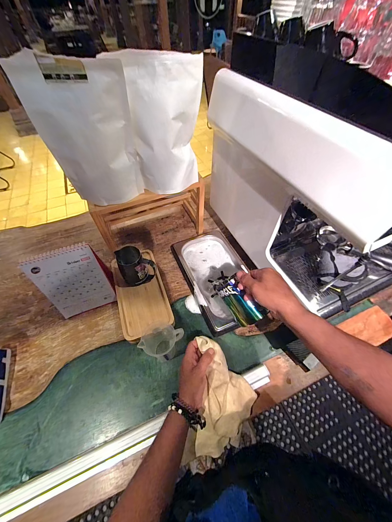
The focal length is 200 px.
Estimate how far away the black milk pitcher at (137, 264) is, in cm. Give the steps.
Endpoints: (125, 246), (144, 283)
True size: about 12.2 cm
Size in pixels = sqrt((144 - 125)^2 + (283 - 246)^2) = 42 px
Depth = focal length * true size / size in pixels = 200 * 12.2 / 42 = 58.1 cm
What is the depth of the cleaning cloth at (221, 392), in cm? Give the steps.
Endpoints: (198, 336), (186, 464)
True size: about 28.4 cm
Size in pixels = sqrt((198 - 186)^2 + (464 - 336)^2) = 129 px
Depth = focal length * true size / size in pixels = 200 * 28.4 / 129 = 44.0 cm
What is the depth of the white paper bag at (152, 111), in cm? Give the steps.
Endpoints: (154, 50), (154, 193)
True size: about 34.1 cm
Size in pixels = 193 - 50 = 143 px
Depth = focal length * true size / size in pixels = 200 * 34.1 / 143 = 47.7 cm
